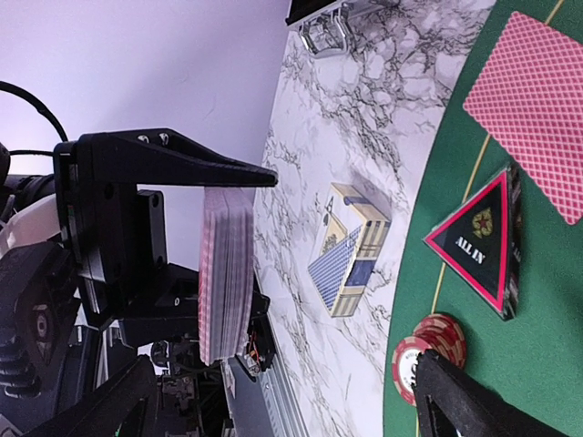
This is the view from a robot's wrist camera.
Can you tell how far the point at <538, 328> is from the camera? 9.7 centimeters
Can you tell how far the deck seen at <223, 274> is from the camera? 9.9 centimeters
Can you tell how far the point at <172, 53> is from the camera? 45.9 centimeters
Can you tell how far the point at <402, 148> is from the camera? 20.0 centimeters
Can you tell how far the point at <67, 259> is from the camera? 9.7 centimeters
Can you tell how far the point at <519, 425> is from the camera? 4.6 centimeters
